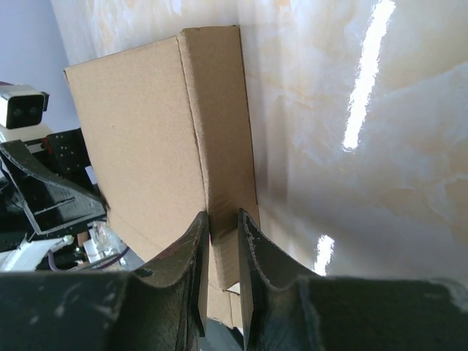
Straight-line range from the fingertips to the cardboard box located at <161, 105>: 6.5cm.
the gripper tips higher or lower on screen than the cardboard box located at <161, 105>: Lower.
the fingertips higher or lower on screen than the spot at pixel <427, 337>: Higher.
